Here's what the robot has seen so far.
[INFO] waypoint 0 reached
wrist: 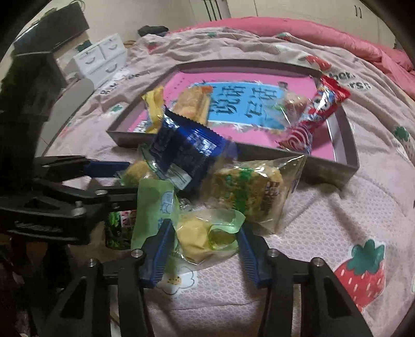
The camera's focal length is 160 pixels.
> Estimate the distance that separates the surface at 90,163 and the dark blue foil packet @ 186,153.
10.8 centimetres.
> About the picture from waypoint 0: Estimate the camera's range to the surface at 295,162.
9.7 centimetres.
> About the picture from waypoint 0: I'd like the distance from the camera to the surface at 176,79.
28.2 centimetres.
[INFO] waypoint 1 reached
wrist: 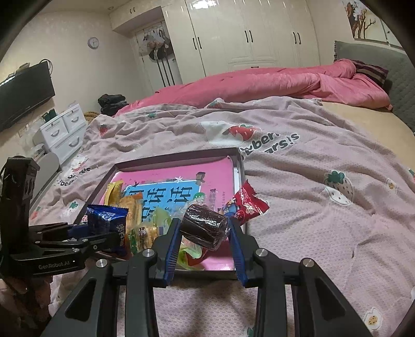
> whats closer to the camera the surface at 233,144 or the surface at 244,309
The surface at 244,309.
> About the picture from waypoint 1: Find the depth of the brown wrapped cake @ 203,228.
11.2 centimetres.
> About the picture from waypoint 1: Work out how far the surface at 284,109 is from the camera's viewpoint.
42.6 centimetres.
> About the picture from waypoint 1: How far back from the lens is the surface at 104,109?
167.3 centimetres.
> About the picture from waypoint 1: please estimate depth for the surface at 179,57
194.2 centimetres.
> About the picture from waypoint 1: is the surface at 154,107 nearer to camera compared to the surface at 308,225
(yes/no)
No.
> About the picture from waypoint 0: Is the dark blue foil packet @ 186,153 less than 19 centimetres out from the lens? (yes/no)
Yes.
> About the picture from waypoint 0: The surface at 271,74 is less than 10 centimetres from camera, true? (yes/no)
No.
